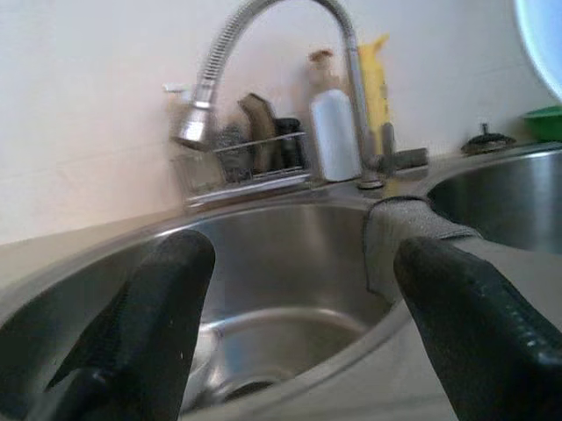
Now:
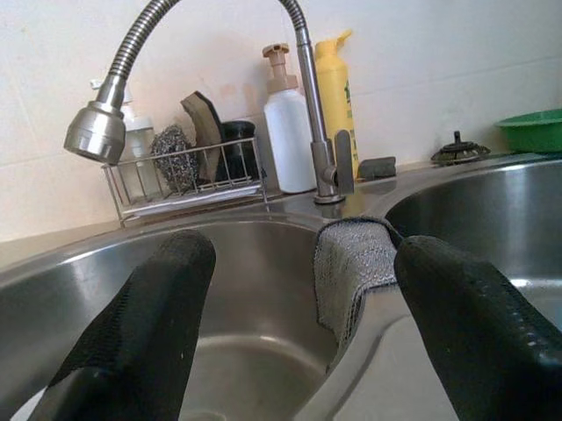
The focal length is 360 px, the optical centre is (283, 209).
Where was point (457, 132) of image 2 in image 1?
[484, 125]
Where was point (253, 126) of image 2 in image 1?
[298, 122]
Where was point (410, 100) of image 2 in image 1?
[440, 96]
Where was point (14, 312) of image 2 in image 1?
[110, 280]
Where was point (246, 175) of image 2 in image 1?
[296, 166]
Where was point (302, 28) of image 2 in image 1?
[351, 36]
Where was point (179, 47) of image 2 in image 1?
[234, 54]
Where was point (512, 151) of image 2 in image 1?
[536, 140]
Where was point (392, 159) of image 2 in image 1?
[424, 150]
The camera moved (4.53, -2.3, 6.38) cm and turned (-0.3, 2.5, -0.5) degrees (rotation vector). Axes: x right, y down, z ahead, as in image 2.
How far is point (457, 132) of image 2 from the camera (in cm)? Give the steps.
Match in image 1: (484, 125)
Lens distortion: small
With the camera's turn undone = (484, 125) rotated by (0.3, -2.5, 0.5) degrees = (465, 127)
Shift in x = 465 - 457 = 8 px, too small to triangulate
Estimated depth: about 50.2 cm
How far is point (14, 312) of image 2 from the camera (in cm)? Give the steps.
Match in image 1: (110, 280)
Lens distortion: small
With the camera's turn undone = (110, 280) rotated by (0.3, -2.5, 0.5) degrees = (90, 278)
Shift in x = 90 - 14 = 76 px
Pixels from centre = 90 - 283 = -193 px
Depth = (focal length * move right - pixels from centre * move ahead) / shift = (360 * 4.53 - (-193) * 6.38) / 76 = (1630.8 - (-1231.34)) / 76 = 2862.14 / 76 = 37.7 cm
